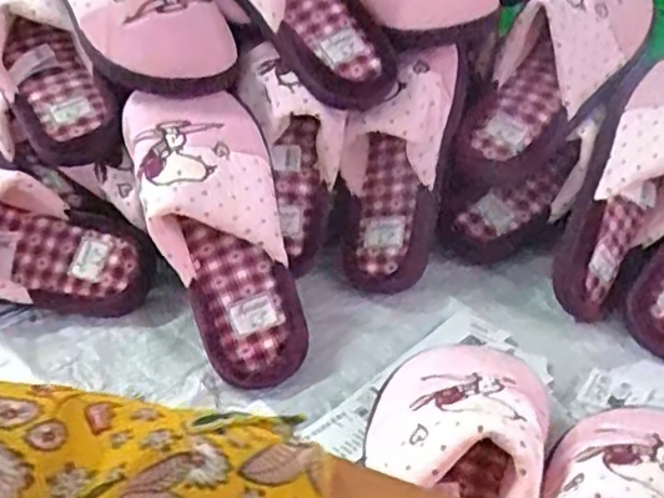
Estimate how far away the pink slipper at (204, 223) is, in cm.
54.3
